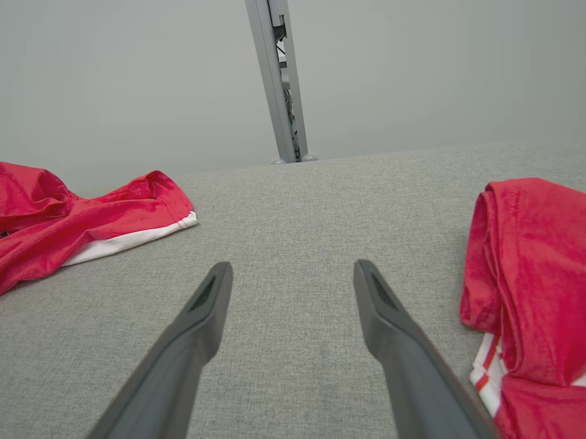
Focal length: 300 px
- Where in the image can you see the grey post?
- column 279, row 78
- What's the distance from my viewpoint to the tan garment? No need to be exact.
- I don't see a tan garment.
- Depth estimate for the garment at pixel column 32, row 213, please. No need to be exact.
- About 12 in.
